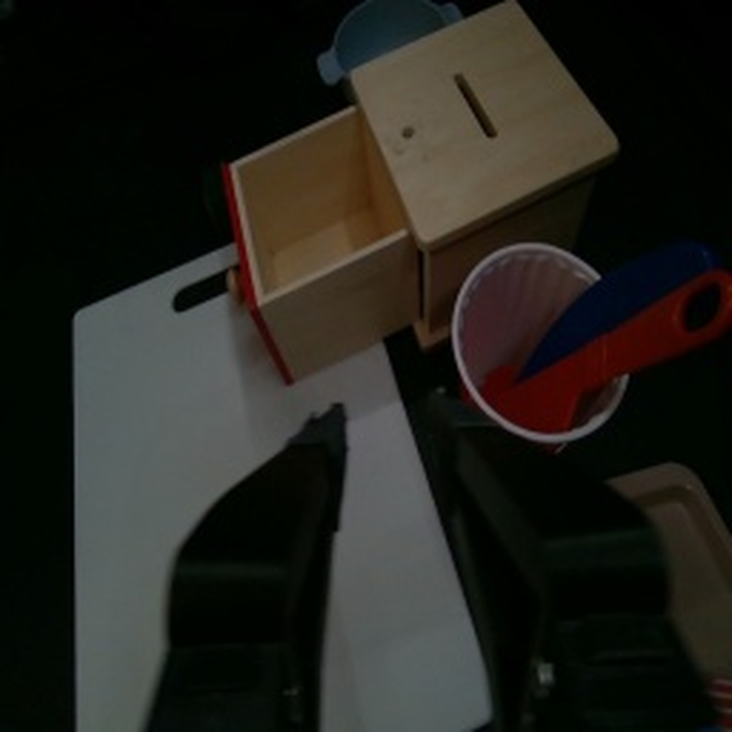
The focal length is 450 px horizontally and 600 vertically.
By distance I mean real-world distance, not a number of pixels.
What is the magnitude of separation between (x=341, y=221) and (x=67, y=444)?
290mm

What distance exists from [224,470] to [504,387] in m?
0.225

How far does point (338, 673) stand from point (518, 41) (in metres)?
0.373

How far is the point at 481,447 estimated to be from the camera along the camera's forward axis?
0.104m

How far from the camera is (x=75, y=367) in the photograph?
1.381ft

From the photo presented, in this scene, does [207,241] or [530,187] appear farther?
[207,241]

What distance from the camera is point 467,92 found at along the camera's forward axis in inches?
13.36

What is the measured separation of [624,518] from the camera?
76mm

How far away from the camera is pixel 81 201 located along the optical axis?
512 millimetres

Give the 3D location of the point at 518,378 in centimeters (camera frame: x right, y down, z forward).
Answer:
(9.9, 0.8, 29.6)

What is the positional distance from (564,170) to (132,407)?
14.81 inches

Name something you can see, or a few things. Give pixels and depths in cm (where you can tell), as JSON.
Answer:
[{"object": "cup", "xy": [533, 344]}, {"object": "sheet", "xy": [178, 430], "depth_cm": 38.4}, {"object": "box", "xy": [487, 138], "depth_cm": 31.4}]

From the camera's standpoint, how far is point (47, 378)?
16.57 inches

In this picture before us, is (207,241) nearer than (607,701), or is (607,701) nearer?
(607,701)

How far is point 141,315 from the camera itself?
435 millimetres

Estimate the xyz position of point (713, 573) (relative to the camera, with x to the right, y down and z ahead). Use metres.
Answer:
(0.227, 0.104, 0.293)

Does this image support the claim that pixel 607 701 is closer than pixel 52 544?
Yes

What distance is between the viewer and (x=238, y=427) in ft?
1.241
